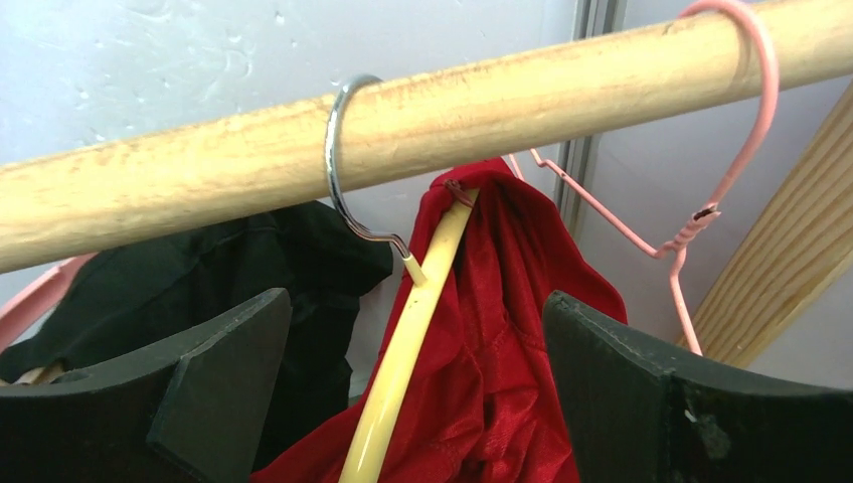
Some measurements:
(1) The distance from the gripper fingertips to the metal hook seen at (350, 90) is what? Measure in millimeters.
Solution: The gap is 70 mm.
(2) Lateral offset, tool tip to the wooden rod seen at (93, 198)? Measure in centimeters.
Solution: Probably 7.9 cm to the left.
